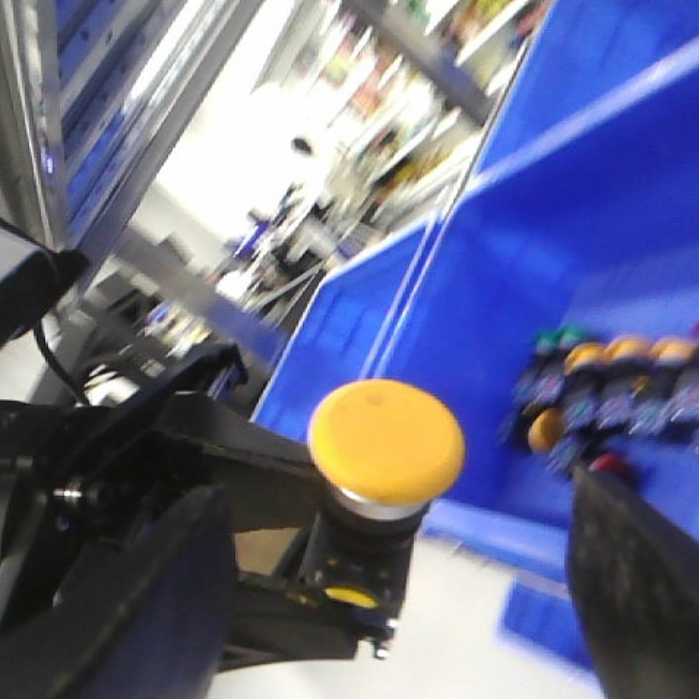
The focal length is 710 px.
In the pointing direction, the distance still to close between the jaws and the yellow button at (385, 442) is 43 millimetres.
